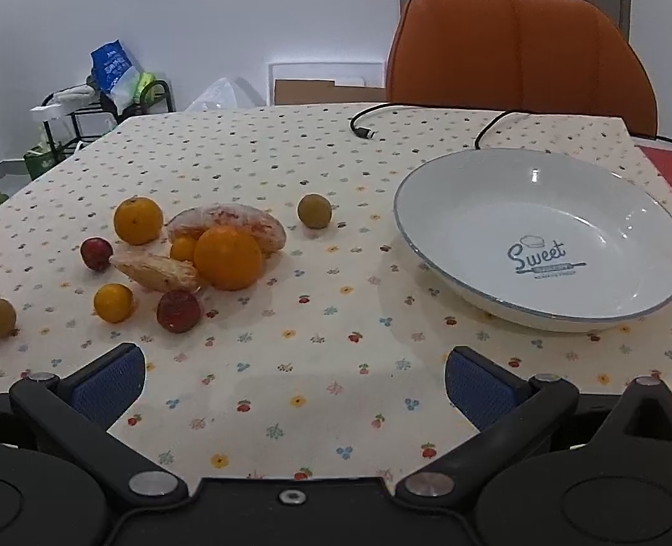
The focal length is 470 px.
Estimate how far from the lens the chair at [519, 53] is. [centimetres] 67.4 cm.
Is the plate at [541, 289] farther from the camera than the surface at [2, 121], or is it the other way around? The surface at [2, 121].
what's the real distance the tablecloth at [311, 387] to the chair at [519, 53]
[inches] 26.9 in.
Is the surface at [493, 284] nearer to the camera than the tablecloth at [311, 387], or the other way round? The tablecloth at [311, 387].
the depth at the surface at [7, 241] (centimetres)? 36.2 cm.
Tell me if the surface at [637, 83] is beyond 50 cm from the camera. Yep.
